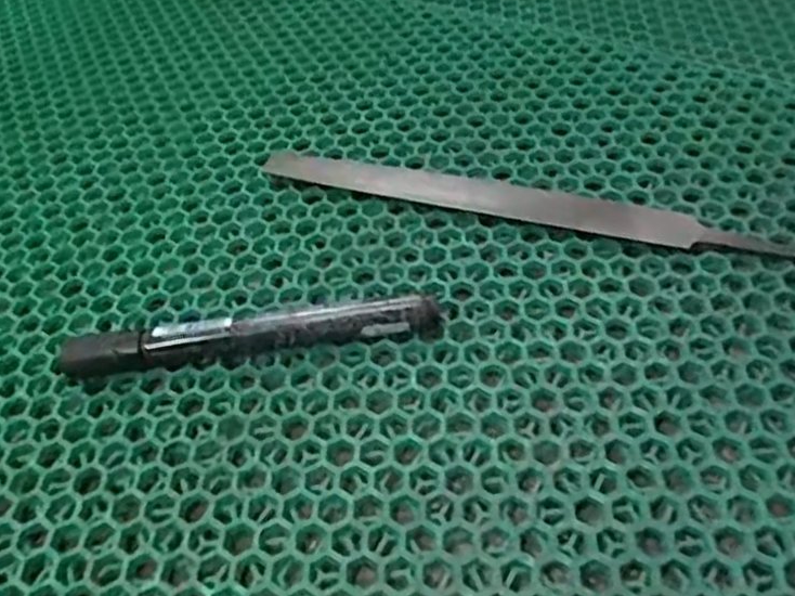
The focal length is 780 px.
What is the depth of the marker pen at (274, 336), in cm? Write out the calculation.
Opposite edges: (58, 360), (441, 312)
Actual size parallel to the image plane ≈ 14.9 cm
Size in the image = sqrt((441 - 58)^2 + (360 - 312)^2) = 386 px
Depth = focal length * actual size / size in the image = 780 * 14.9 / 386 = 30.1 cm
